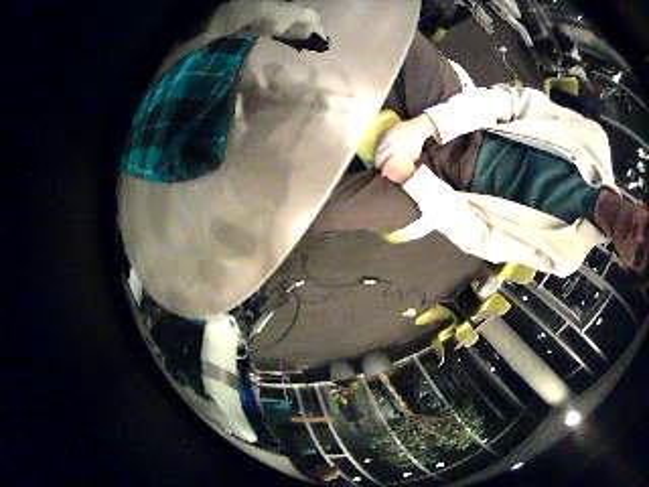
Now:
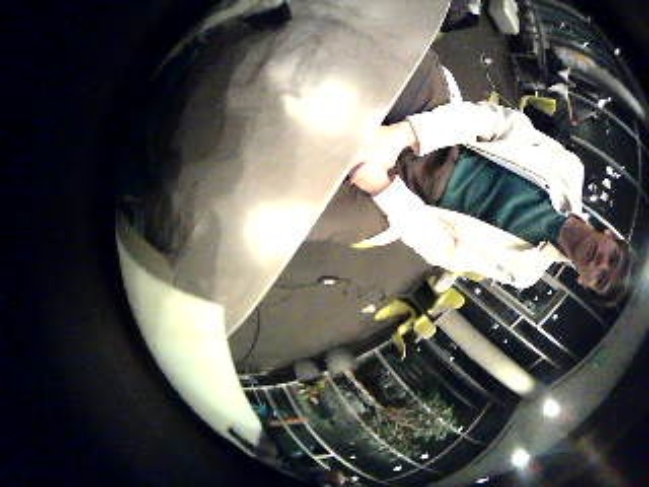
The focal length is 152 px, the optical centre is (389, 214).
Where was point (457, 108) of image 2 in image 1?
[471, 94]
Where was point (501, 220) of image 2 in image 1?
[533, 199]
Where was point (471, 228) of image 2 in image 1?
[503, 210]
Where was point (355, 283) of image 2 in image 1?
[397, 284]
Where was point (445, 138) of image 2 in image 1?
[465, 125]
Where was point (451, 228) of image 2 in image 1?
[482, 212]
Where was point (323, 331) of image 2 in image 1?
[362, 333]
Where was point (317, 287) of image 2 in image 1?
[357, 287]
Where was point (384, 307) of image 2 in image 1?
[425, 311]
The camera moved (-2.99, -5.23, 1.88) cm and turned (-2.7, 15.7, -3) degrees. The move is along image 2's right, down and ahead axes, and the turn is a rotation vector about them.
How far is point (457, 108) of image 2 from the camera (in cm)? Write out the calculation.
Same point in image 1: (471, 94)
Lens distortion: too large to triangulate
Estimated depth: about 29.7 cm
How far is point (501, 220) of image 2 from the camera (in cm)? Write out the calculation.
Same point in image 1: (533, 199)
Lens distortion: too large to triangulate
Estimated depth: about 34.4 cm
